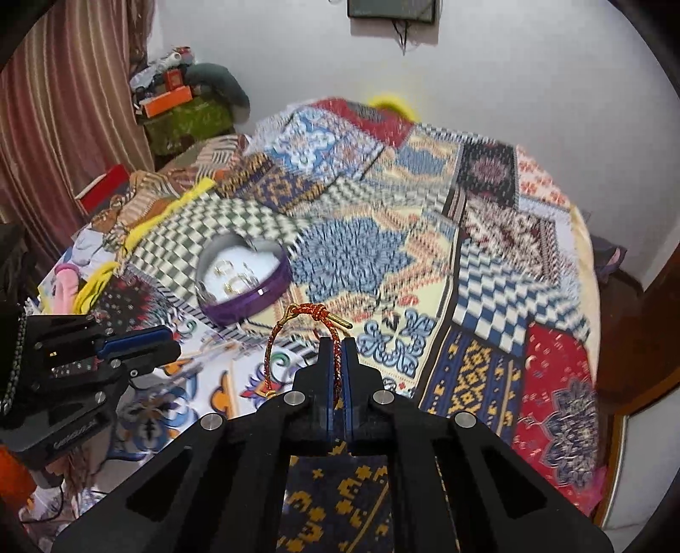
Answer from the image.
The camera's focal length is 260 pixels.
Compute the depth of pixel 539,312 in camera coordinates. about 21.1cm
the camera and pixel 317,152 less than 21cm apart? no
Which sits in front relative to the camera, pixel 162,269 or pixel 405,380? pixel 405,380
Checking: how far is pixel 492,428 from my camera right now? about 14.7cm
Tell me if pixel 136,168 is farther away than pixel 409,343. yes
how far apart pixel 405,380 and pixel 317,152 about 45.6cm
